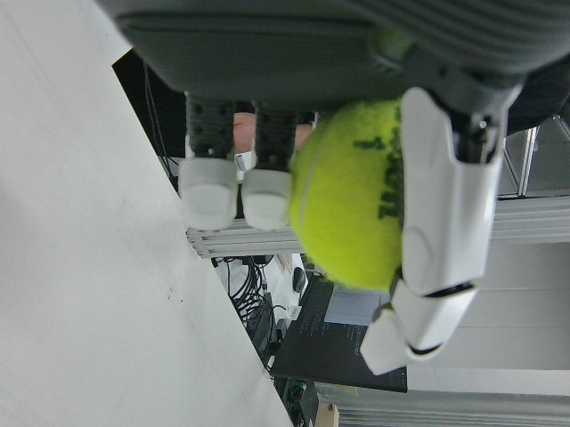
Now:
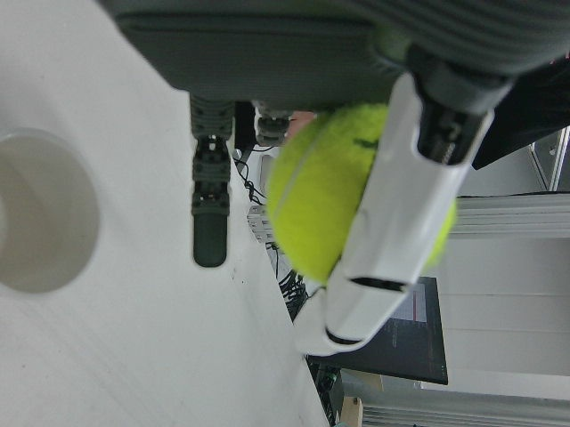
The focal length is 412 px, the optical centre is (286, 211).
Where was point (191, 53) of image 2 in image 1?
on the gripper
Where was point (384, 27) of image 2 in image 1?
on the gripper
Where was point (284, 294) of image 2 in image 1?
[239, 308]
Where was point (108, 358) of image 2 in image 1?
[2, 399]
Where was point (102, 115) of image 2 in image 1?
out of view
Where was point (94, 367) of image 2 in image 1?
out of view
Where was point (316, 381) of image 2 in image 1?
[284, 391]
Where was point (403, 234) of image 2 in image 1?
moved
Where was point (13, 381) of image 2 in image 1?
out of view
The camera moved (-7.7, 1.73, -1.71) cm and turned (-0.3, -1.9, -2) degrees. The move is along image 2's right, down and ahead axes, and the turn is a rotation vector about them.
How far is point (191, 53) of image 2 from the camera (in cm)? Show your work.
Match in image 1: it moves with the camera, so can't triangulate
Depth by eye ≈ 8.4 cm
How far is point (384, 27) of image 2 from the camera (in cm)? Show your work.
Match in image 1: it moves with the camera, so can't triangulate
Depth by eye ≈ 7.2 cm
